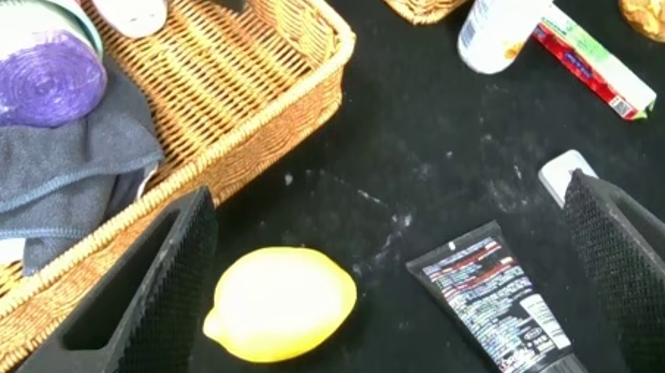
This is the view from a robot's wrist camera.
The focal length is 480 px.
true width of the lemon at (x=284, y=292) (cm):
6.8
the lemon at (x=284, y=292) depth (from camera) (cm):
26.2
